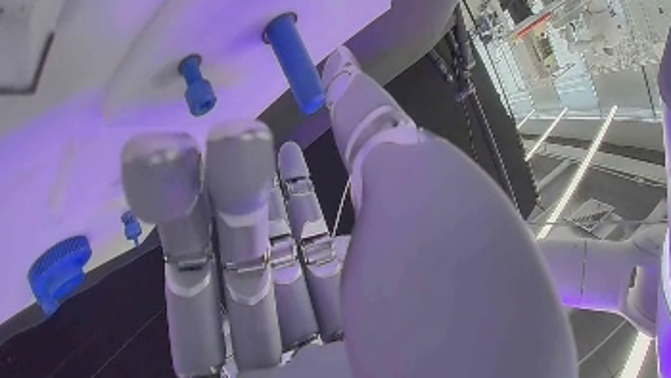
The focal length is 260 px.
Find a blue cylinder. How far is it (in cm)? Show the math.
Location: (305, 85)
Edges: (276, 18), (312, 111)
Apparent span = √((312 − 276)² + (111 − 18)²) = 100 px
True span ≈ 4.5 cm
Depth = focal length × true span / apparent span = 260 × 4.5 / 100 = 11.7 cm
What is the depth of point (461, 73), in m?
0.625
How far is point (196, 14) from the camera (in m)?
0.081
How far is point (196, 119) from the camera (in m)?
0.147
